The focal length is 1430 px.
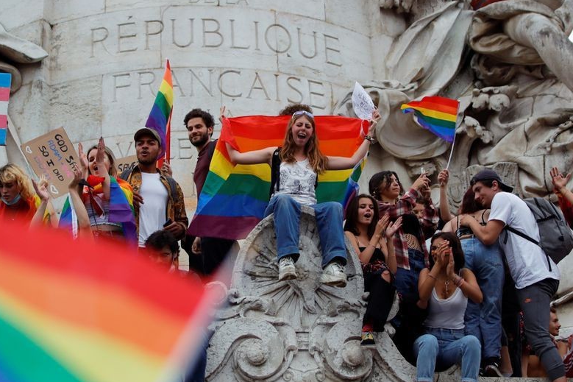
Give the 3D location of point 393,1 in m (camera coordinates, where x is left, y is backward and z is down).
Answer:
(-1.30, -17.34, -2.30)

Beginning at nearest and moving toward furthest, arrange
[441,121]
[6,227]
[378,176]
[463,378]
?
1. [6,227]
2. [463,378]
3. [378,176]
4. [441,121]

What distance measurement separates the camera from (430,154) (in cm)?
1621

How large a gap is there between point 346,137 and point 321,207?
221 centimetres

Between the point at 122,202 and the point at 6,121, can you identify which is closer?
the point at 122,202

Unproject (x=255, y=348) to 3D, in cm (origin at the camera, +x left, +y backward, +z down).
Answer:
(23, -1083, 119)

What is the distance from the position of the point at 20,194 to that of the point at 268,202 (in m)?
2.06

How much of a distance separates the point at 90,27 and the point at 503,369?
7034 mm

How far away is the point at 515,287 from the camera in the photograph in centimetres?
1163

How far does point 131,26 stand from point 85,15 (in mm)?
610

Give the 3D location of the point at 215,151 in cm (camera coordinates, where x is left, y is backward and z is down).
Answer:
(63, -1273, -35)

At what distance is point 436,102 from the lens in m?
15.5

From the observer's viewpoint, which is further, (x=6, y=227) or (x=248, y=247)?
(x=248, y=247)

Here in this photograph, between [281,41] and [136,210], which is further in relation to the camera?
[281,41]

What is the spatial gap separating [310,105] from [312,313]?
513 centimetres

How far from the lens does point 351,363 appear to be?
10.9 meters

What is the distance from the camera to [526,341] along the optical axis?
11993mm

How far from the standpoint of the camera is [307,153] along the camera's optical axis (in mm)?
11819

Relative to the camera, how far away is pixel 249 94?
1582cm

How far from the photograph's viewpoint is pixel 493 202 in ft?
38.7

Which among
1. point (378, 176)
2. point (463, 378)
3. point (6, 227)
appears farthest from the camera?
point (378, 176)

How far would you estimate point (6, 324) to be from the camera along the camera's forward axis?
729 cm

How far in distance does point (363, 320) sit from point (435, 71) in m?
6.44
